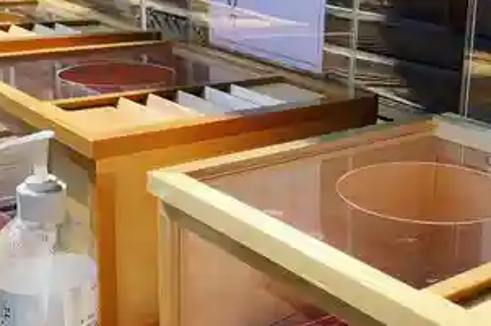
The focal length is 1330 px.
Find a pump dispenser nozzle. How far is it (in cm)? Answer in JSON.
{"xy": [39, 182], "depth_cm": 87.8}
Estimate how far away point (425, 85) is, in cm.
114.1
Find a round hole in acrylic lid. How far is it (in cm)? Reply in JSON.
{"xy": [428, 193], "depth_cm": 99.2}
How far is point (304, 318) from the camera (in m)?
0.958
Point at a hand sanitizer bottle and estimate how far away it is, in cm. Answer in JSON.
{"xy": [47, 320], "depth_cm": 88.0}
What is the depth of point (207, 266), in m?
0.905
